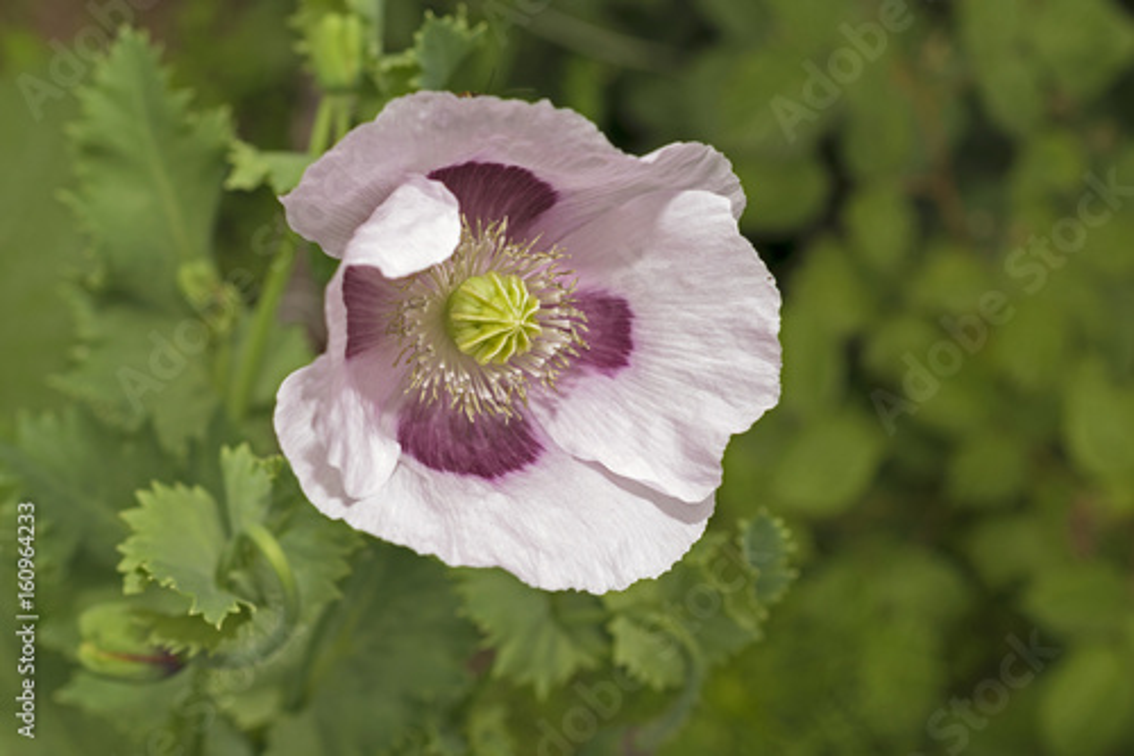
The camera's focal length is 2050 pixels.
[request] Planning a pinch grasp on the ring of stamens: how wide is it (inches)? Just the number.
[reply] 1.5
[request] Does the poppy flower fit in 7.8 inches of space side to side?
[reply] yes
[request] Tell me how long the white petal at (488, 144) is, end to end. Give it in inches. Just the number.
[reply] 2.8
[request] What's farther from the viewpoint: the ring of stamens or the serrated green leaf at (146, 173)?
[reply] serrated green leaf
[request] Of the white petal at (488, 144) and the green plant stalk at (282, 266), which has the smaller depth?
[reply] white petal
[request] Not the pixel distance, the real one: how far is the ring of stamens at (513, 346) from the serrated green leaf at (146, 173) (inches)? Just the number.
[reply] 5.0
